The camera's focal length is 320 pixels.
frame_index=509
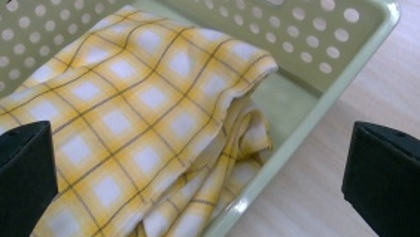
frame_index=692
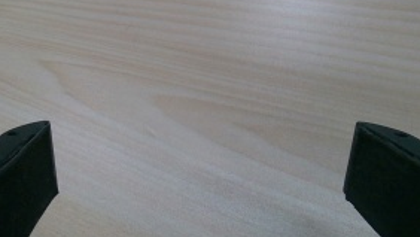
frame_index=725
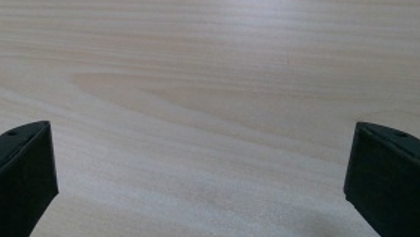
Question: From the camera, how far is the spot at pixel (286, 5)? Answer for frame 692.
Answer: ~0.199m

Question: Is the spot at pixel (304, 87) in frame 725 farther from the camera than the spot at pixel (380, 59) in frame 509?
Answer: No

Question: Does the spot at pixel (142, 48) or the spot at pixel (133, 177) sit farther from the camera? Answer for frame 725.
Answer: The spot at pixel (142, 48)

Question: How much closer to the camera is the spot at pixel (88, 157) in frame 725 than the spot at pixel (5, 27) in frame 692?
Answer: 0.068m

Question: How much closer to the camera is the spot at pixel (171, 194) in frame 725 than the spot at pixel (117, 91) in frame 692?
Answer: 0.040m

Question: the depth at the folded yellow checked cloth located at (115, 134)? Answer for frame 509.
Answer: ~0.190m

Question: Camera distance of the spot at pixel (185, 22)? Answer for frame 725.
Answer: ~0.192m

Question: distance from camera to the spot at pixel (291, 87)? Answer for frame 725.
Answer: ~0.160m

